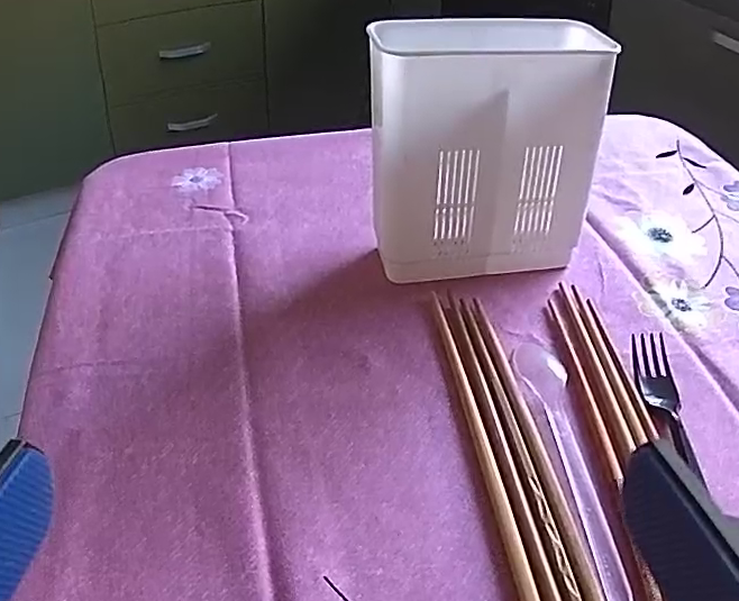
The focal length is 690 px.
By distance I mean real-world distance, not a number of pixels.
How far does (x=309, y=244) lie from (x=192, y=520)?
0.23 m

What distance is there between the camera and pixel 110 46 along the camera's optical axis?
5.422 feet

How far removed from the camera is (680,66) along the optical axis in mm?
1083

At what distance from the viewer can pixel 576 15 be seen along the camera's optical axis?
1.28m

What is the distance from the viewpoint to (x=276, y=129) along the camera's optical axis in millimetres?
2037

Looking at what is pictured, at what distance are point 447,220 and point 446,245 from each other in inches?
0.73

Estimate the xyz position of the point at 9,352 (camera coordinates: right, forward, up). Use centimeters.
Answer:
(-81.0, 141.1, -12.7)

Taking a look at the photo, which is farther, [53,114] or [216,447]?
[53,114]

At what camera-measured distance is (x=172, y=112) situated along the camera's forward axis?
1854 mm

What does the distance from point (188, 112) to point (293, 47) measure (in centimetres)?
36.0

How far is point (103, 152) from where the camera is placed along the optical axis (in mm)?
1830

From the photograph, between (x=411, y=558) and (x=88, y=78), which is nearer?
(x=411, y=558)

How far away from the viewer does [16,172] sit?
1745 millimetres

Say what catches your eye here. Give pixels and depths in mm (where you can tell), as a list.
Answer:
- black fork (656,380): 374 mm
- clear plastic spoon (550,409)
- white slotted utensil holder (490,151): 393 mm
- purple flowered tablecloth (253,419): 356 mm

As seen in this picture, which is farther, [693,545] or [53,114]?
[53,114]

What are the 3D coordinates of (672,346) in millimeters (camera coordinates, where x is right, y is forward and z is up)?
(188, 400, -30)

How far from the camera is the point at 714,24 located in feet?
3.21

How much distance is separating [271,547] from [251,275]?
206mm
